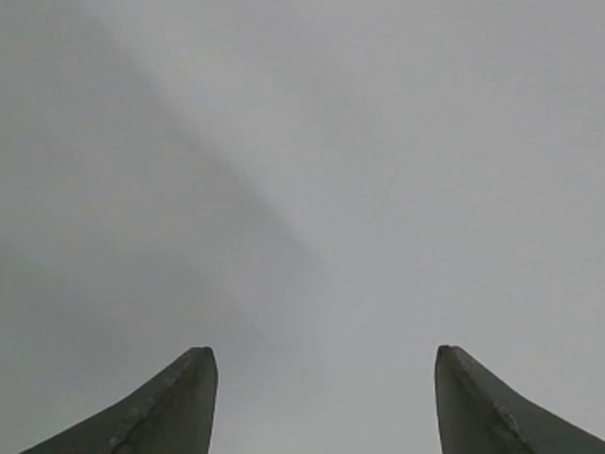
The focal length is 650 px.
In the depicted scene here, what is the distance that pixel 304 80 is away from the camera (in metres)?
0.210

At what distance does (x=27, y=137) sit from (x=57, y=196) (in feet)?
0.060

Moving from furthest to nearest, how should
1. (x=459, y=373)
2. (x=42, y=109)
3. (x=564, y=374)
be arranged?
(x=564, y=374) > (x=42, y=109) > (x=459, y=373)

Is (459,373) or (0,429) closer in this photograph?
(459,373)

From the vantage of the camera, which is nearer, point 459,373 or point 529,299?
point 459,373

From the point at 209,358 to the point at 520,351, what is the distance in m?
0.134

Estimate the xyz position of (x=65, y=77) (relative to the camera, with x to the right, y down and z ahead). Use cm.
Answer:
(-6.8, -4.3, 19.6)

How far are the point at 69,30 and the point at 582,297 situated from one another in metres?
0.193

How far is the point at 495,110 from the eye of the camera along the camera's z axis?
0.224 m

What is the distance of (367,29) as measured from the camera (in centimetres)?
21.3

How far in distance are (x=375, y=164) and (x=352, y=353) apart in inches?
2.49

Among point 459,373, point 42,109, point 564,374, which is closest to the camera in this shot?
point 459,373

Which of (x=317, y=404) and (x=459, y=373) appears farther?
(x=317, y=404)

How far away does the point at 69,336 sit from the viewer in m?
0.199

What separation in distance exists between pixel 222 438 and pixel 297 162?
9.3cm

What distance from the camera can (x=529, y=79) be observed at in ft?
0.740

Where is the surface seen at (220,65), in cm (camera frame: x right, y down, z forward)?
(-2.5, -4.9, 20.5)

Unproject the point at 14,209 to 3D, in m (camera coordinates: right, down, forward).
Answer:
(-0.084, -0.005, 0.195)

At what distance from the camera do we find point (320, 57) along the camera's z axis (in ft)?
0.691

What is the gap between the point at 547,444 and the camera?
87 mm

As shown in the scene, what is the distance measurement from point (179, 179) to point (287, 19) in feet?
0.196

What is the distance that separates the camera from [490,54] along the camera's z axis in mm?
222

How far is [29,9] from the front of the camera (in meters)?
0.194
